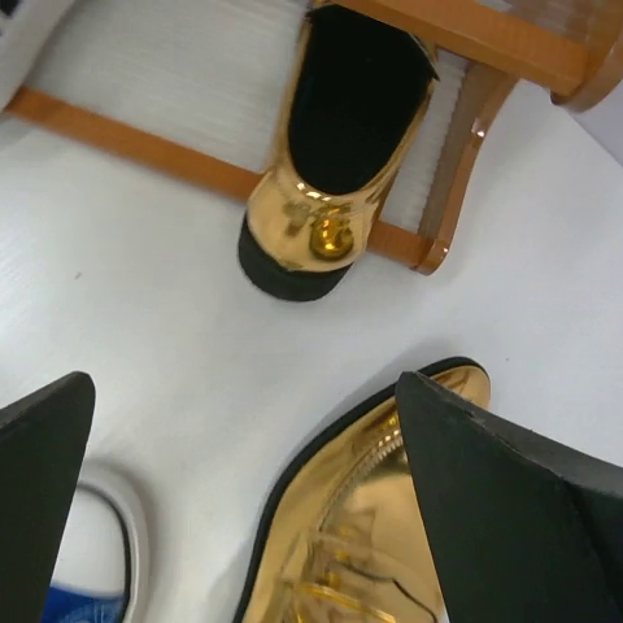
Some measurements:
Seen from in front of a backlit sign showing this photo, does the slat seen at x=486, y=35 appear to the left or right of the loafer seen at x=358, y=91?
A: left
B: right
B: right
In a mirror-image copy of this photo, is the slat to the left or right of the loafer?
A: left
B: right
A: left
